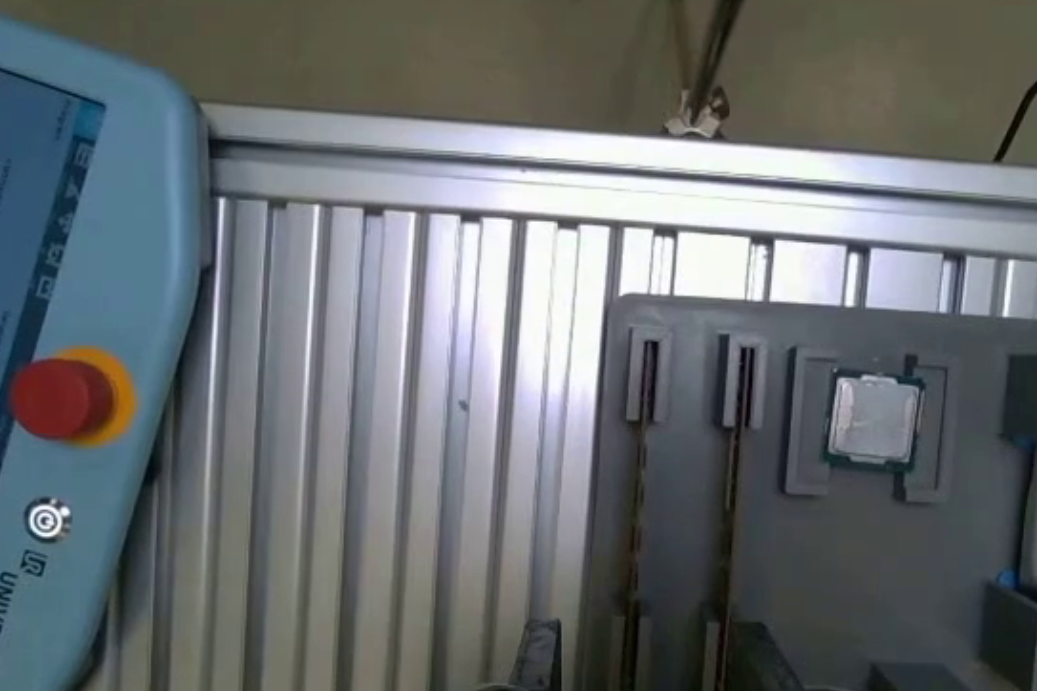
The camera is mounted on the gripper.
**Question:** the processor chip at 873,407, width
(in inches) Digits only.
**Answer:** 1.3

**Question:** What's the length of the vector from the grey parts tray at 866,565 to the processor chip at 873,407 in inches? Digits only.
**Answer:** 2.6

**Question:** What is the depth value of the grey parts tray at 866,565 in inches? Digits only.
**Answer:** 12.0

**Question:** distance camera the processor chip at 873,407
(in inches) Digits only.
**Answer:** 11.4

